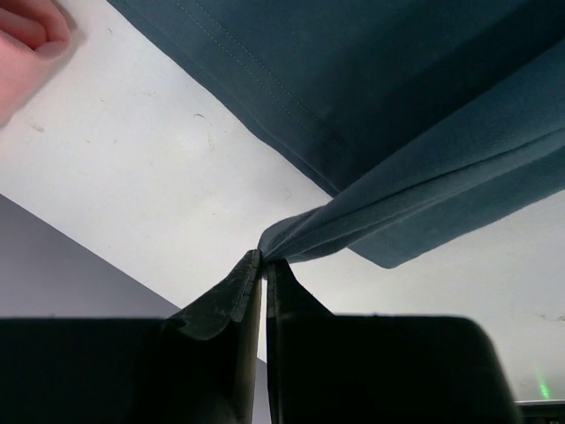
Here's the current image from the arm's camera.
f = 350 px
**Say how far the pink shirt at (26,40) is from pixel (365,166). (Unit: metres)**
0.161

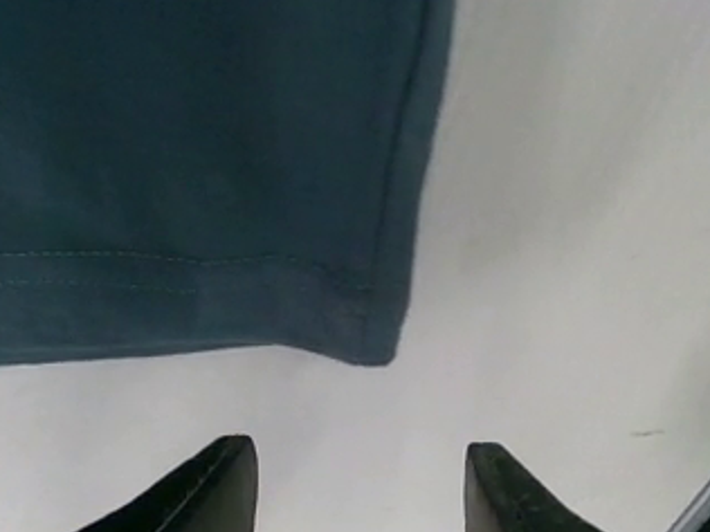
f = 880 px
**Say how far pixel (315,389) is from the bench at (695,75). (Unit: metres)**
0.098

